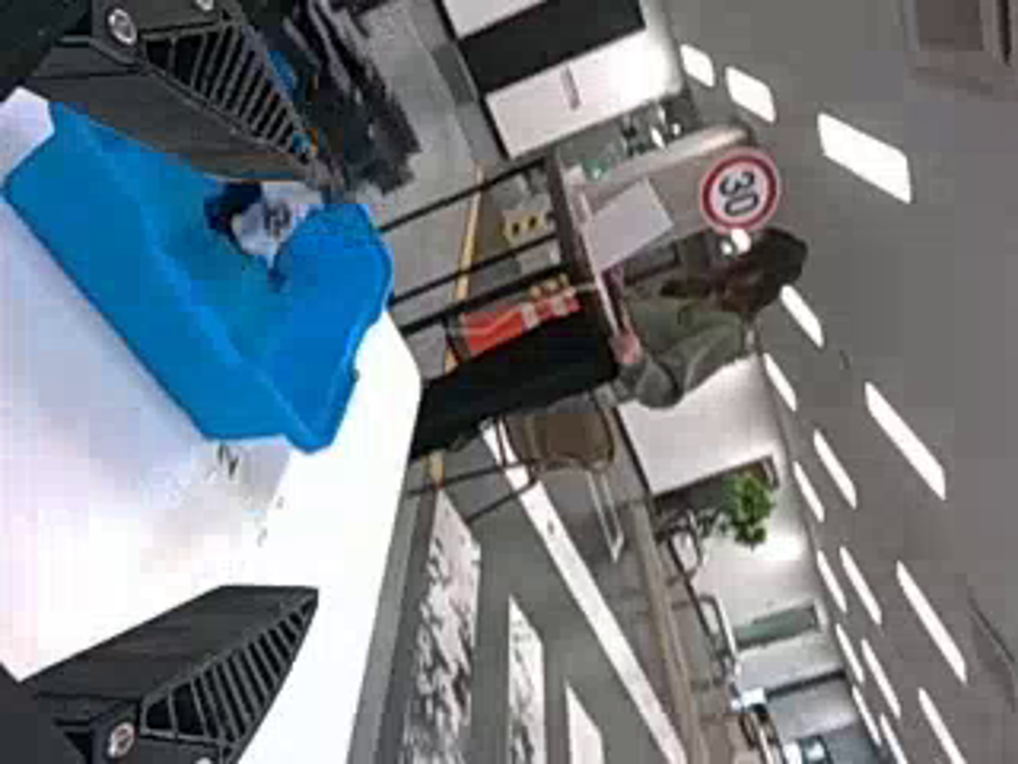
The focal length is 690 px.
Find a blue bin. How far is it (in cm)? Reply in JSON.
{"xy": [262, 380], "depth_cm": 40.2}
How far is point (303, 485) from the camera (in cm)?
54.2
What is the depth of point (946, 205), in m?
3.461
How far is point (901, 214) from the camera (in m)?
3.929
